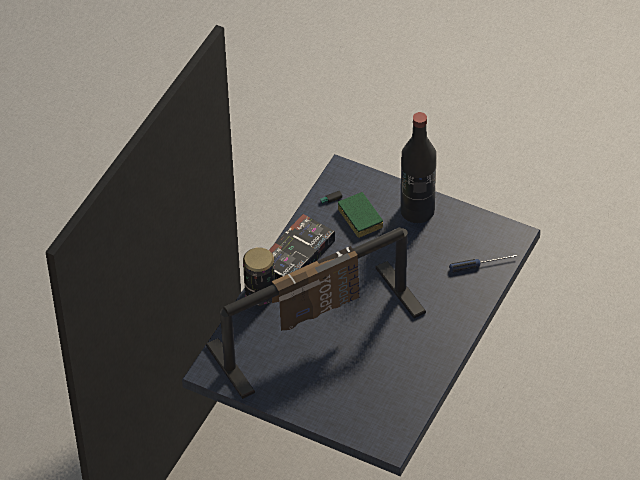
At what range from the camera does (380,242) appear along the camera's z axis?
4900 millimetres

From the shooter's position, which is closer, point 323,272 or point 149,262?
point 323,272

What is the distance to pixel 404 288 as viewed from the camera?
16.590 ft

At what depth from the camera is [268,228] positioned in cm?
643.0

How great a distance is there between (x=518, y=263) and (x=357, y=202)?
1.252 ft

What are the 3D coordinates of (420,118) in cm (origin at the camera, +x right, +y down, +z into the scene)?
(21.2, -25.6, 499.2)

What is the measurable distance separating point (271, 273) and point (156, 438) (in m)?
0.902

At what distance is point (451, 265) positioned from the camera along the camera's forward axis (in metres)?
5.098

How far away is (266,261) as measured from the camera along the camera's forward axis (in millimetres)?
4979

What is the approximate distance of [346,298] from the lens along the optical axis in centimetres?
495.1

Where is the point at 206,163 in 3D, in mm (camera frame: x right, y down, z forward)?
(-259, -175, 5407)

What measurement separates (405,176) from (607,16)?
79.24 inches

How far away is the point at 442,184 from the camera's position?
652.2 centimetres

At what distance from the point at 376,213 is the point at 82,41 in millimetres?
1966

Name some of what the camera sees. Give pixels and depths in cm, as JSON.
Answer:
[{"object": "sponge", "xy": [360, 214], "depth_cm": 518.6}, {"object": "screwdriver", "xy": [470, 264], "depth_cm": 510.2}]

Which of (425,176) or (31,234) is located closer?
(425,176)

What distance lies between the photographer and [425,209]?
5.170 meters
